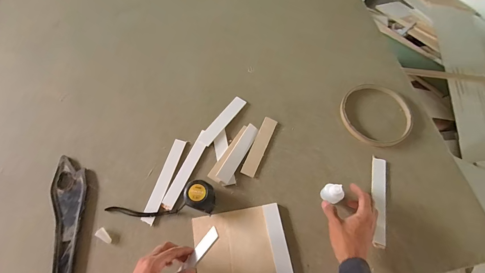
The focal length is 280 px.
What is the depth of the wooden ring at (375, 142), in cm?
67.8
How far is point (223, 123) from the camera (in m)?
0.669
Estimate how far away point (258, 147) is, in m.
0.642
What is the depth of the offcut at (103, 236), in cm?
56.3
